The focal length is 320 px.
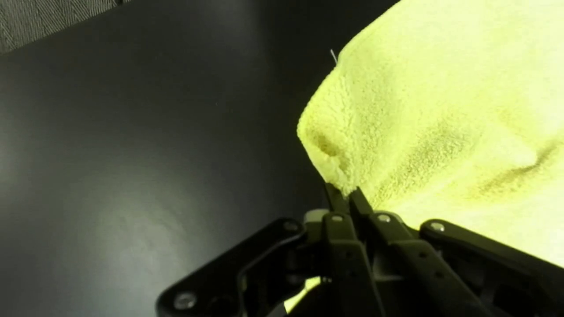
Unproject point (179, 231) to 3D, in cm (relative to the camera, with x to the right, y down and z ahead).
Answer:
(-9.1, 6.3, 28.2)

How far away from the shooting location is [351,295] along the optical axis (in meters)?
0.08

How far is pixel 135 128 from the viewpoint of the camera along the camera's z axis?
0.904 ft

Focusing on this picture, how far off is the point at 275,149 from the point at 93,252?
190 mm

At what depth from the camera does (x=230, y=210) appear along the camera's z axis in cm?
27.6

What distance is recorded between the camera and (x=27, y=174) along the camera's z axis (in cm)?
28.9

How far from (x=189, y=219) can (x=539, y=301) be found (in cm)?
24.3

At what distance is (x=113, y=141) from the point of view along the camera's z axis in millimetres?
279

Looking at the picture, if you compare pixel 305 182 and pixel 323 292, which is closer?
pixel 323 292

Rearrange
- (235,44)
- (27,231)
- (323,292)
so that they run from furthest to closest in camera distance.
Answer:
(27,231) > (235,44) > (323,292)

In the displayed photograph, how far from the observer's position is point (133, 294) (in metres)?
0.29

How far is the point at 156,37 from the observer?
26.5 cm

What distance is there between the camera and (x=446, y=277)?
88 millimetres

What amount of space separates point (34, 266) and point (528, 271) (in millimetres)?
370

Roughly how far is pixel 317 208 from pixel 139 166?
0.512 feet

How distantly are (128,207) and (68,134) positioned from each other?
0.271ft

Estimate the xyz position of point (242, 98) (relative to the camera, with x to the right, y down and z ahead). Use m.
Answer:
(-0.033, -0.051, 0.264)

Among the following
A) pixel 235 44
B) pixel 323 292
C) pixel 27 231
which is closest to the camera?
pixel 323 292

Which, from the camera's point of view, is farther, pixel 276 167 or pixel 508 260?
pixel 276 167

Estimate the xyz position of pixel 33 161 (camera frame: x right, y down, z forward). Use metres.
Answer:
(-0.221, 0.001, 0.287)

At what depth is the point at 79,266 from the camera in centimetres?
29.5

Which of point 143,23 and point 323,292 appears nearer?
point 323,292
